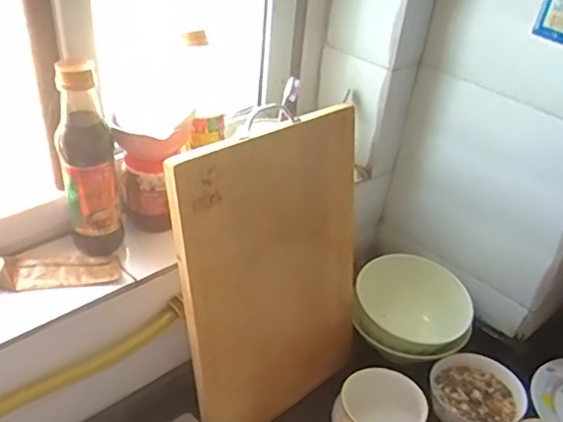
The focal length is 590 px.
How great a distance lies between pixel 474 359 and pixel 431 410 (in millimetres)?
122

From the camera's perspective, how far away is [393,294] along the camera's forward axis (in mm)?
1064

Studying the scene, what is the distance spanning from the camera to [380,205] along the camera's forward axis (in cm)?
113.0

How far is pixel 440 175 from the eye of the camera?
3.313 ft

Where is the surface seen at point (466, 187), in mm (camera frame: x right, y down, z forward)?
(307, -37, 985)

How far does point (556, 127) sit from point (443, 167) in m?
0.191

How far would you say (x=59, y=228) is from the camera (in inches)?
29.94

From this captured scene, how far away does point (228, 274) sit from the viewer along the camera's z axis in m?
0.708

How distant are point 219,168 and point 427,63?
1.575 ft

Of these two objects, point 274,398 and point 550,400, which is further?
point 550,400

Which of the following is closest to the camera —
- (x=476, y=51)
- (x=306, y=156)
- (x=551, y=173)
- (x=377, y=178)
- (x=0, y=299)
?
(x=0, y=299)

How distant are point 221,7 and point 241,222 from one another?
0.400 meters

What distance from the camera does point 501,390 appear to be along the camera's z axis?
0.909 m

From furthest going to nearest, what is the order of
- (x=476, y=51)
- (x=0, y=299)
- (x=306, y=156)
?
(x=476, y=51), (x=306, y=156), (x=0, y=299)

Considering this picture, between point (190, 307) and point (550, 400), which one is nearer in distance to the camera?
point (190, 307)

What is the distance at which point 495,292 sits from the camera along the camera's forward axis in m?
1.028

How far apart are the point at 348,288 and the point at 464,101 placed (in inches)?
13.32

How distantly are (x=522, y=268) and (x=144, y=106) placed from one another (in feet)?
2.315

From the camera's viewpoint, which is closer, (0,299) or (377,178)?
(0,299)

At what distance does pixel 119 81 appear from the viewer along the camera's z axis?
1.035 metres

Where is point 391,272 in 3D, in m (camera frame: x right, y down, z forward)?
(0.199, 0.113, 1.057)

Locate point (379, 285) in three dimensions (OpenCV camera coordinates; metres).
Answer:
(0.180, 0.137, 1.066)

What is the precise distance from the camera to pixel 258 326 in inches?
30.25
